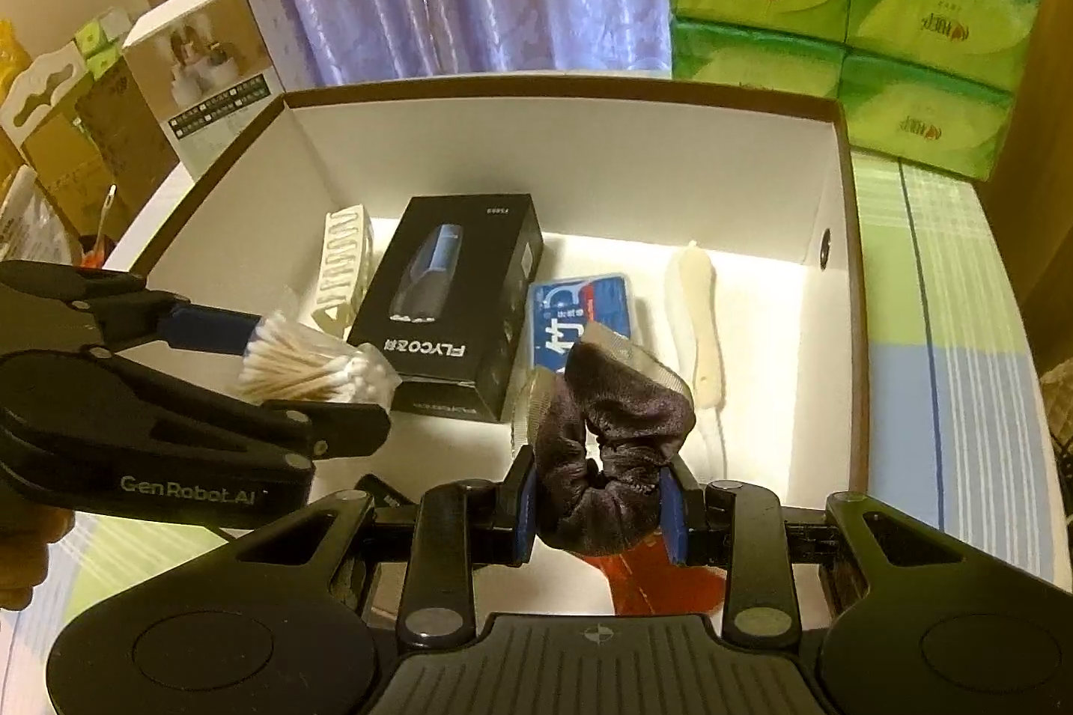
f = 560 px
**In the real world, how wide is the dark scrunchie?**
The physical width of the dark scrunchie comes out to 3.3 cm.

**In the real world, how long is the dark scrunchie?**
The physical length of the dark scrunchie comes to roughly 5.0 cm.

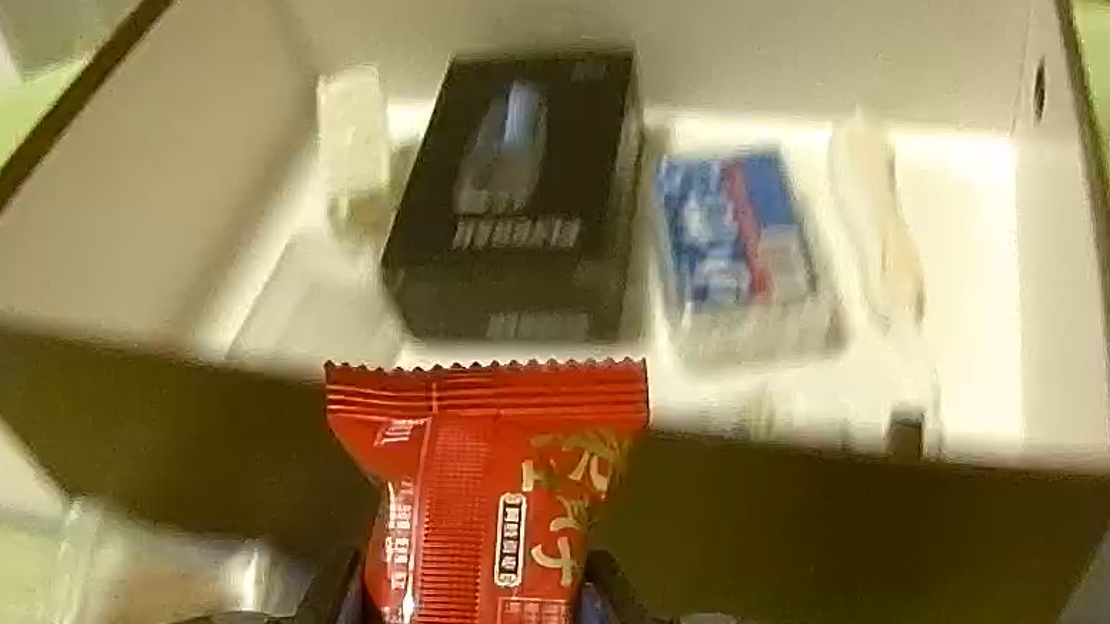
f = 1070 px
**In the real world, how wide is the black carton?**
The physical width of the black carton comes out to 8.5 cm.

